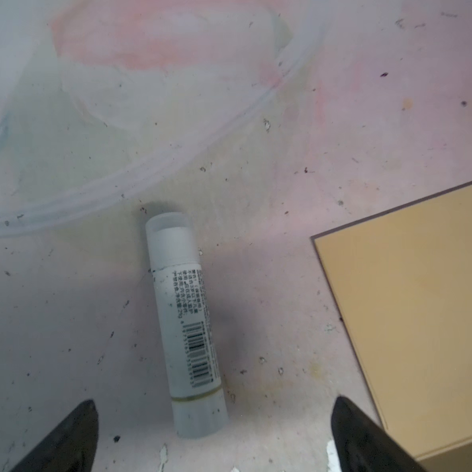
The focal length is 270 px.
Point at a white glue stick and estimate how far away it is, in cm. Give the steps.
Location: (200, 416)
Opposite edges: (160, 329), (209, 320)
Apparent size = √((209 - 160)² + (329 - 320)²) = 50 px
Actual size ≈ 2.3 cm
Distance = focal length × actual size / apparent size = 270 × 2.3 / 50 = 12.4 cm
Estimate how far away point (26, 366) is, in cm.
15.1
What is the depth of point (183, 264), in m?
0.131
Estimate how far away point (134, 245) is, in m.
0.158
